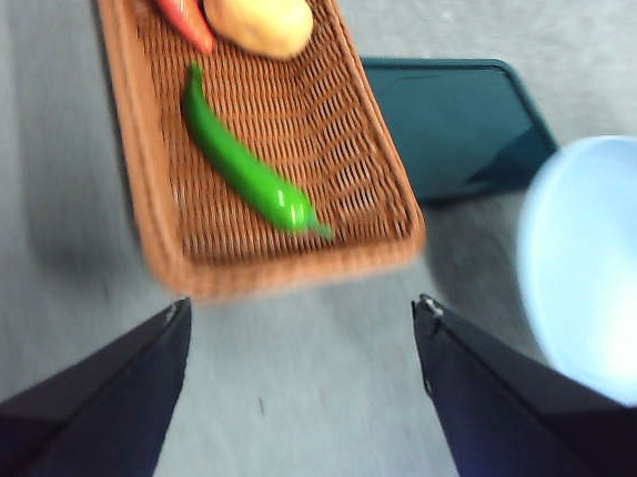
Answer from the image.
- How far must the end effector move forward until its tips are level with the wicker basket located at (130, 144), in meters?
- 0.191 meters
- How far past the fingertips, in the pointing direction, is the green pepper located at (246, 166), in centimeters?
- 23.2 centimeters
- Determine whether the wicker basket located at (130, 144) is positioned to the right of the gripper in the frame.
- no
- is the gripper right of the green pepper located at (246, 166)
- yes
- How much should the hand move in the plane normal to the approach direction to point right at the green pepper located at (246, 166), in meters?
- 0.041 meters left, 0.024 meters down
